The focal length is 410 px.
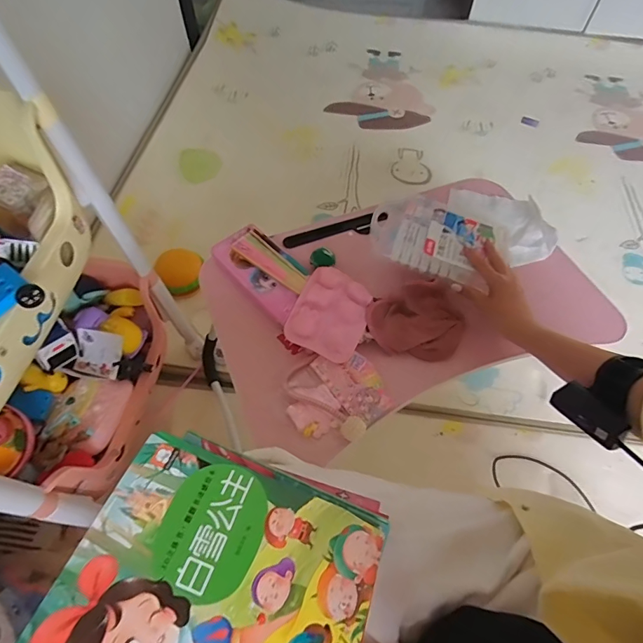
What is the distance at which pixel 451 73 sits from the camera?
53.59 inches

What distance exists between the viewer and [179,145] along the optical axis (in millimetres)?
1229

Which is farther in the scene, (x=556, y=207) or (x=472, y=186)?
(x=556, y=207)

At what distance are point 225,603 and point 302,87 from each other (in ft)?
5.004

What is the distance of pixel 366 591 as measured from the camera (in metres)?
0.294

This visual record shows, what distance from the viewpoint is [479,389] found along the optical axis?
855 mm

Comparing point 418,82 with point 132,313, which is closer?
point 132,313

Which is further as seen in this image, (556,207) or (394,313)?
(556,207)

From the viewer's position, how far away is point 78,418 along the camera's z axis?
0.602 metres

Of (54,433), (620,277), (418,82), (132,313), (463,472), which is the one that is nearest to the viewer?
(54,433)

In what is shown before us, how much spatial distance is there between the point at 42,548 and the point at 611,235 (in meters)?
1.375

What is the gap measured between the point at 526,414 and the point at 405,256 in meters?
0.458

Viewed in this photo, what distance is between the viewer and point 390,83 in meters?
1.383

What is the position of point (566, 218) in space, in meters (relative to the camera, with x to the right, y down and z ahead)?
(0.630, -0.265, 1.043)

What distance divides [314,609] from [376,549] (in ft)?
0.194

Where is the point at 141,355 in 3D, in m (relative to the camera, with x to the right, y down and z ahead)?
(-0.322, 0.060, 0.746)

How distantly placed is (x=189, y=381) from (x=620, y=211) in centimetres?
113.5

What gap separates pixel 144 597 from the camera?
10.58 inches

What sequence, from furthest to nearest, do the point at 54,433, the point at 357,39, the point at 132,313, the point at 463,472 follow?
the point at 357,39
the point at 463,472
the point at 132,313
the point at 54,433

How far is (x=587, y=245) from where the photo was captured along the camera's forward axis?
100.1 cm

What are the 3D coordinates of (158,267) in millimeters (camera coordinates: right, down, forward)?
(-355, -118, 907)

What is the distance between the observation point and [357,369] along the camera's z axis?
22.05 inches

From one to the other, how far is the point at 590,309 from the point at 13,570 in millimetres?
953
